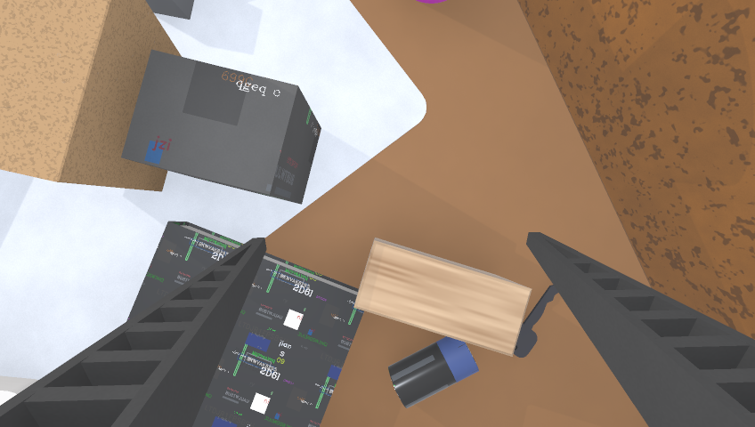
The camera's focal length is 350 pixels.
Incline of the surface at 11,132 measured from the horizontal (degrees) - 17°
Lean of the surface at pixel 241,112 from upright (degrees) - 90°
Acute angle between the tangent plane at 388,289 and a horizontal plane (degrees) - 0°
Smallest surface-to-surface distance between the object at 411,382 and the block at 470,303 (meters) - 0.005 m
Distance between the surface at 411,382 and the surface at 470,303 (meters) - 0.067 m
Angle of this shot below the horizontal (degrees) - 88°
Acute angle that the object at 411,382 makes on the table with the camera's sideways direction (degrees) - 27°
